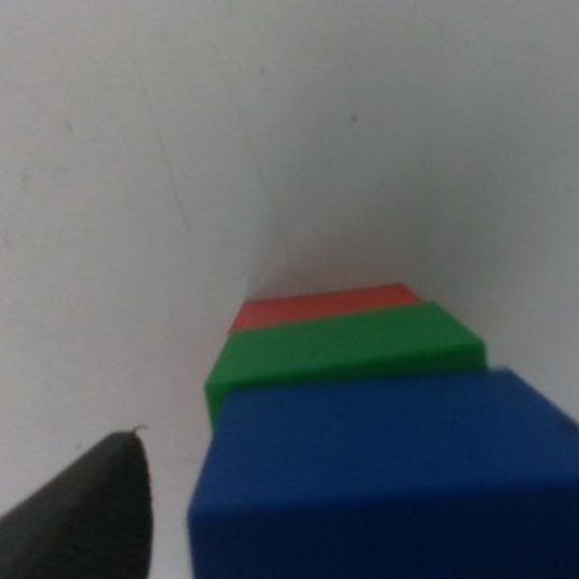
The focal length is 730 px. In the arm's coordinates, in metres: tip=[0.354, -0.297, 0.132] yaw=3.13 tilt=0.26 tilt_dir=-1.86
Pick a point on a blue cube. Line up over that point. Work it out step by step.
Blue cube: pixel (423, 476)
Going straight down, the gripper lands at: (378, 468)
Offset right in the picture: about 0.004 m
Offset up in the picture: about 0.007 m
Picture right, in the arm's axes = (cos(yaw), sin(yaw)) = (cos(3.13), sin(3.13)) = (-1.000, 0.012)
Picture up, in the arm's axes = (-sin(yaw), cos(yaw)) = (-0.012, -1.000)
Move = offset right * picture right + offset up * picture up = 0.004 * (-1.000, 0.012) + 0.007 * (-0.012, -1.000) = (-0.004, -0.007) m
New position = tip + move = (0.354, -0.297) + (-0.004, -0.007) = (0.350, -0.304) m
Length of the move = sqrt((-0.004)^2 + (-0.007)^2) = 0.008 m
Lined up already (within 0.02 m)? 0.008 < 0.02, so yes
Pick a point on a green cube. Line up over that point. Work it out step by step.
Green cube: pixel (402, 340)
Going straight down, the gripper lands at: (378, 468)
Offset right in the picture: about 0.010 m
Offset up in the picture: about 0.013 m
Picture right, in the arm's axes = (cos(yaw), sin(yaw)) = (cos(3.13), sin(3.13)) = (-1.000, 0.012)
Picture up, in the arm's axes = (-sin(yaw), cos(yaw)) = (-0.012, -1.000)
Move = offset right * picture right + offset up * picture up = 0.010 * (-1.000, 0.012) + 0.013 * (-0.012, -1.000) = (-0.010, -0.013) m
New position = tip + move = (0.354, -0.297) + (-0.010, -0.013) = (0.344, -0.310) m
Length of the move = sqrt((-0.010)^2 + (-0.013)^2) = 0.016 m
Lined up already (within 0.02 m)? 0.016 < 0.02, so yes
